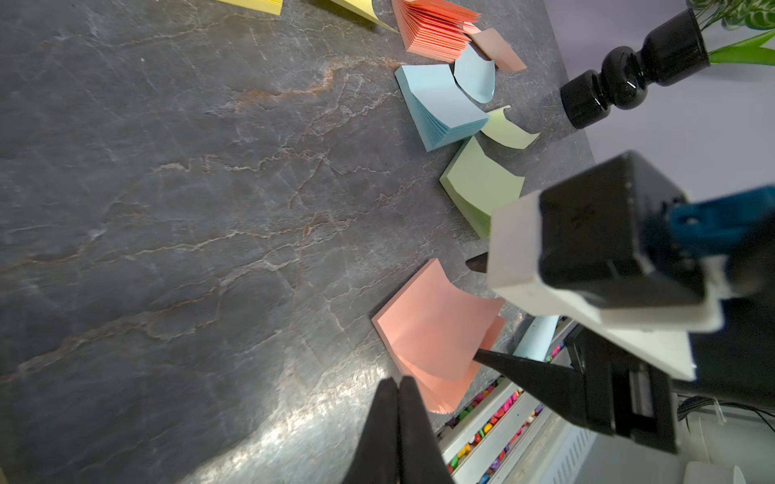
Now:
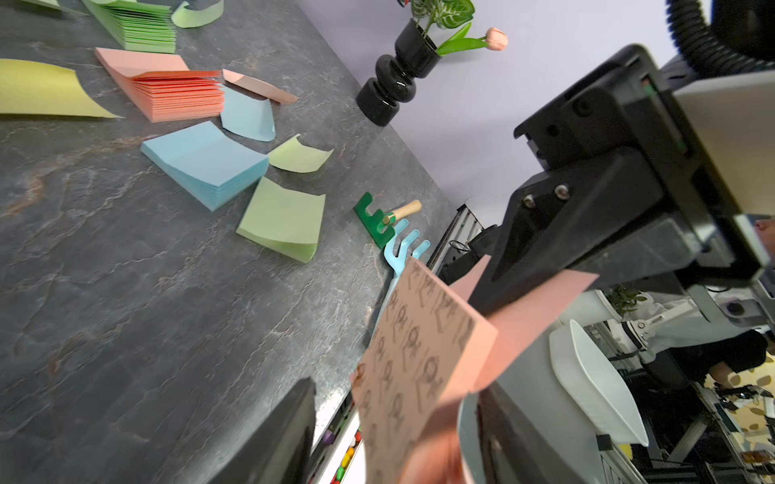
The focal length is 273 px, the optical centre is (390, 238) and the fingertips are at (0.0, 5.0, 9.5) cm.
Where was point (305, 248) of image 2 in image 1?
[487, 223]
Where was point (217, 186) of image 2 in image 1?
[449, 128]
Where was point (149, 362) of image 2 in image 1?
[358, 263]
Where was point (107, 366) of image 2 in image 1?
[335, 250]
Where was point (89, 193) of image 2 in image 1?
[355, 97]
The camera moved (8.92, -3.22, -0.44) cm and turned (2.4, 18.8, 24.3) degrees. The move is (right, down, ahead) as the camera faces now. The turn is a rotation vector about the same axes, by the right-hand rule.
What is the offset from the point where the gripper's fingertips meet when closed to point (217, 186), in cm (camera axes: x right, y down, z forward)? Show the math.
Same point in image 1: (449, 128)
Lens distortion: small
Corrected for the turn = (449, 128) rotated by (-2.4, -18.8, -24.3) degrees = (313, 144)
Disparity in x = 313 - 217 = 96 px
Pixels from centre = 313 - 390 = -77 px
Depth = (focal length * move right - pixels from centre * move ahead) / disparity = (273 * 8.92 - (-77) * (-0.44)) / 96 = (2435.16 - 33.88) / 96 = 2401.28 / 96 = 25.0 cm
Right of the camera ~ -15.9 cm
Down from the camera ~ -4.6 cm
From the fingertips = (right, down, depth) - fingertips = (-15.9, -4.6, 25.0) - (0.0, 5.0, 9.5) = (-15.9, -9.6, 15.5) cm
Between the fingers? no
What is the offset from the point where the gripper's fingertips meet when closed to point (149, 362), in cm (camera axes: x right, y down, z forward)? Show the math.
Same point in image 1: (358, 263)
Lens distortion: small
Corrected for the turn = (358, 263) rotated by (-2.4, -18.8, -24.3) degrees = (280, 309)
Disparity in x = 280 - 149 = 131 px
Pixels from centre = 280 - 390 = -110 px
Depth = (focal length * move right - pixels from centre * move ahead) / disparity = (273 * 8.92 - (-110) * (-0.44)) / 131 = (2435.16 - 48.4) / 131 = 2386.76 / 131 = 18.2 cm
Right of the camera ~ -16.2 cm
Down from the camera ~ 7.8 cm
From the fingertips = (right, down, depth) - fingertips = (-16.2, 7.8, 18.2) - (0.0, 5.0, 9.5) = (-16.2, 2.8, 8.7) cm
Between the fingers? no
